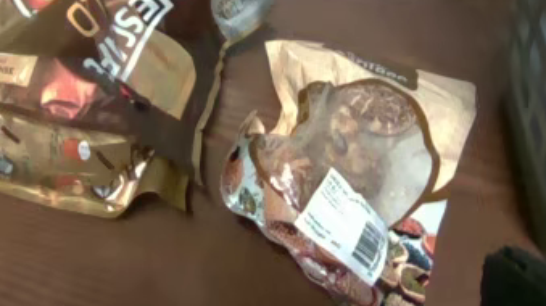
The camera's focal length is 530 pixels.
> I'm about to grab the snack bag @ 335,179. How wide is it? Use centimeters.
12.7 centimeters.
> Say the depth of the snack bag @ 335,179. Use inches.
10.9 inches.
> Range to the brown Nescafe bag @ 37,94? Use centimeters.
27.0 centimeters.
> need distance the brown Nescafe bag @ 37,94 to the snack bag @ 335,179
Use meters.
0.162 meters.
